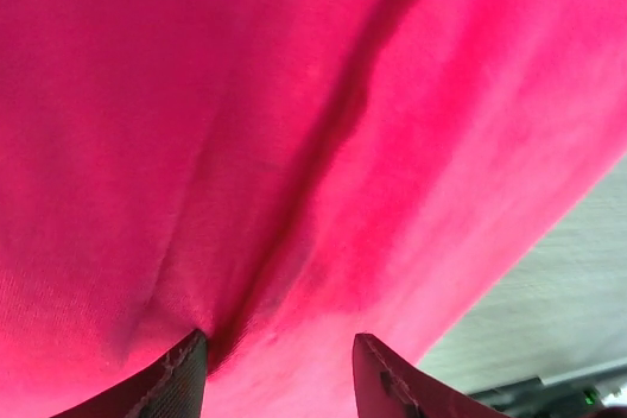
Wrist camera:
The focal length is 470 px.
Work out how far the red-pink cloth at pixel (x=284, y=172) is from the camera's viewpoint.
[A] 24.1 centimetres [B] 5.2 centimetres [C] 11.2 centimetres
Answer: [C] 11.2 centimetres
